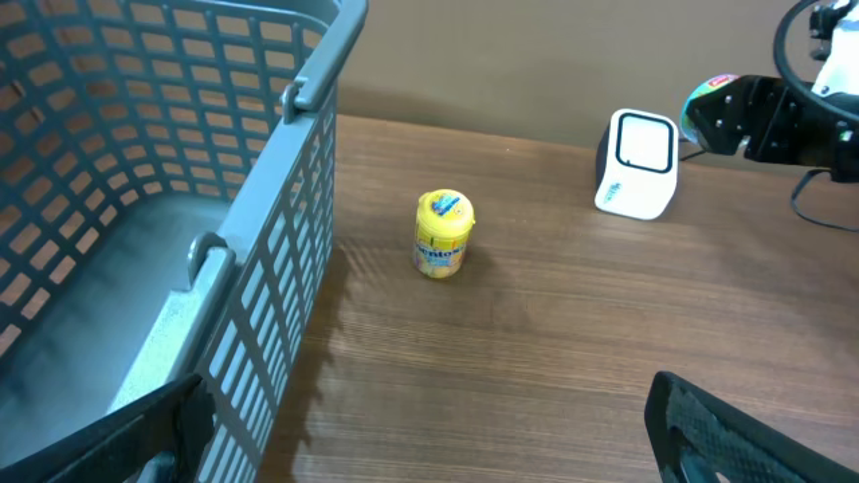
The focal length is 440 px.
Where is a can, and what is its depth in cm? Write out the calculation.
Position in the image: (446, 209)
Endpoints: (416, 232), (468, 236)
Size in the image = √((468 - 416)² + (236 - 232)²) = 52 px
Actual size ≈ 5.2 cm
Distance = focal length × actual size / size in the image = 440 × 5.2 / 52 = 44.0 cm
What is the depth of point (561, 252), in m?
0.529
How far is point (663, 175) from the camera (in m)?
0.538
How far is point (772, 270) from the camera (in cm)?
53.8
